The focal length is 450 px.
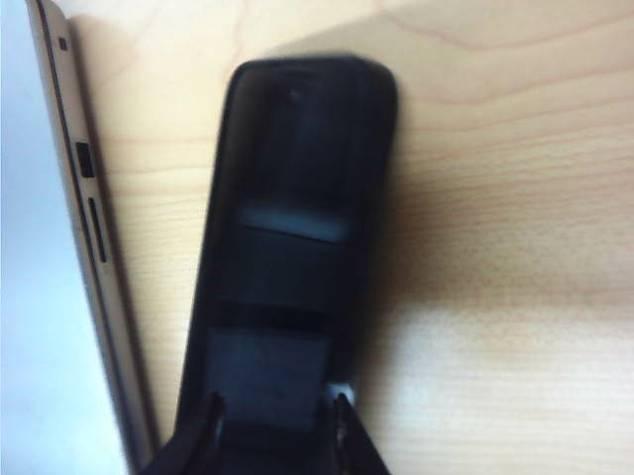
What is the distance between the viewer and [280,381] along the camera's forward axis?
129 mm

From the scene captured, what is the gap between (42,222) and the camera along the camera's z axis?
6.99 inches

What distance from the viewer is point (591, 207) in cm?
12.4

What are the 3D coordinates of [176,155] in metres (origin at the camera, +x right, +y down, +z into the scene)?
(-0.056, -0.031, 0.174)

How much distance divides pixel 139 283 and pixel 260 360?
82 millimetres

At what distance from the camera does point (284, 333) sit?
0.131 metres

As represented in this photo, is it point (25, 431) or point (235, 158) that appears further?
point (25, 431)

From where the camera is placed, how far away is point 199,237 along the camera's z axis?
17.5cm

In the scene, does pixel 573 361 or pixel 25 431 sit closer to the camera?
pixel 573 361

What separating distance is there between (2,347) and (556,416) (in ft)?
0.720

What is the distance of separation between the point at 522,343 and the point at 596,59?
0.081m

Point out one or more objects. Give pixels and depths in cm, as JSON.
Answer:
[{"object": "phone", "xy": [298, 199], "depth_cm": 13.2}]

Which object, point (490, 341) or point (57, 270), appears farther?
point (57, 270)

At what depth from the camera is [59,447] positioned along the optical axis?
7.60 inches

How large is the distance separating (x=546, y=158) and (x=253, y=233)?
87mm

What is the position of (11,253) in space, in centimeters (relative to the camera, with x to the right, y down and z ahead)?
(-12.9, 0.7, 18.7)

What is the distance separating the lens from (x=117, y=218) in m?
0.184

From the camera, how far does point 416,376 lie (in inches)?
5.89
